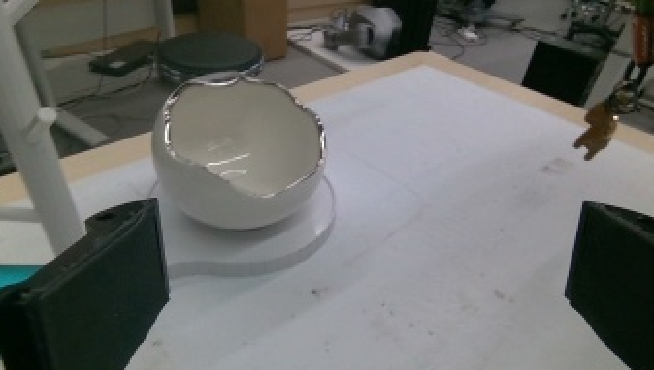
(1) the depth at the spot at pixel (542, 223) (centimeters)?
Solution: 41.3 cm
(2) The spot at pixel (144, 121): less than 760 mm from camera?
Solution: no
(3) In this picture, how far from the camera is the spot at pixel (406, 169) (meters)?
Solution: 0.472 m
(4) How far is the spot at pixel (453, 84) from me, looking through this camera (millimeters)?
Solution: 696 mm
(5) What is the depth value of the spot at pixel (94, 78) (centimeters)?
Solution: 207.2 cm
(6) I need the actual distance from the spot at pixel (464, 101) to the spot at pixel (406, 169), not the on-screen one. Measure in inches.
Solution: 9.2 in
